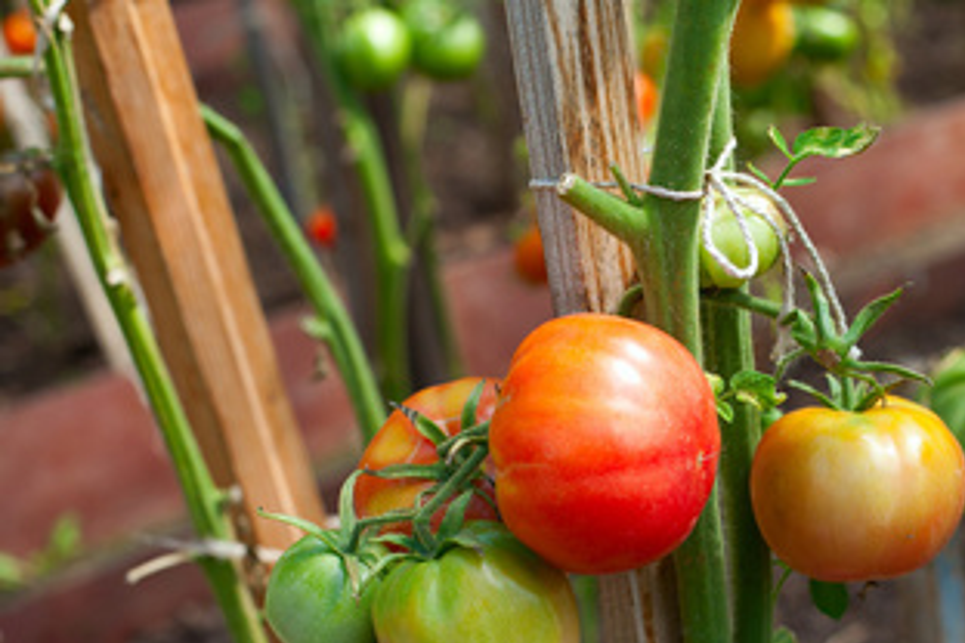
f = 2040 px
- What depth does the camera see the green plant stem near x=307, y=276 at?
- 801 mm
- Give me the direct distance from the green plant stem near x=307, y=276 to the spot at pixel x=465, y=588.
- 268 mm
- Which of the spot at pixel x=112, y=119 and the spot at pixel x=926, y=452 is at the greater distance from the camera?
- The spot at pixel x=112, y=119
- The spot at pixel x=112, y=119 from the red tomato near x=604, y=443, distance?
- 310 mm
